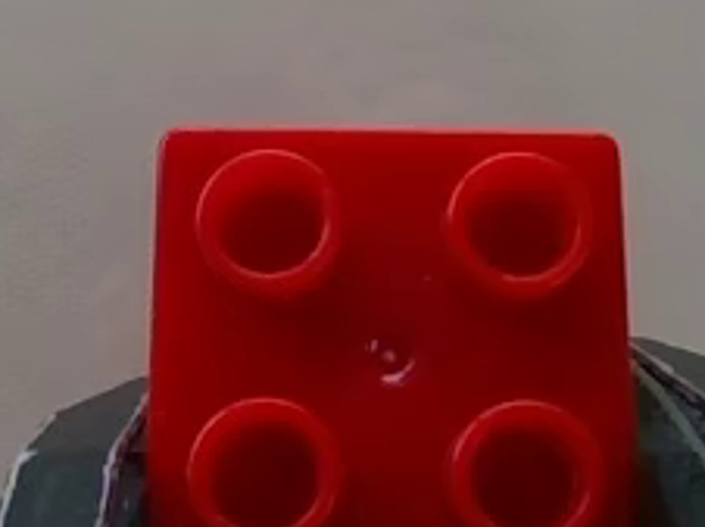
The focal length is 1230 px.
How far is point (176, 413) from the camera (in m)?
0.080
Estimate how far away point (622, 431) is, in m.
0.079
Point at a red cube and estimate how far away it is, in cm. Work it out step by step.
Pixel: (391, 413)
Edge pixels: (151, 367), (628, 367)
Apparent span = 628 - 151 = 477 px
Physical span ≈ 3.1 cm
Depth = focal length × physical span / apparent span = 1230 × 3.1 / 477 = 8.0 cm
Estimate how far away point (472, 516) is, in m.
0.075
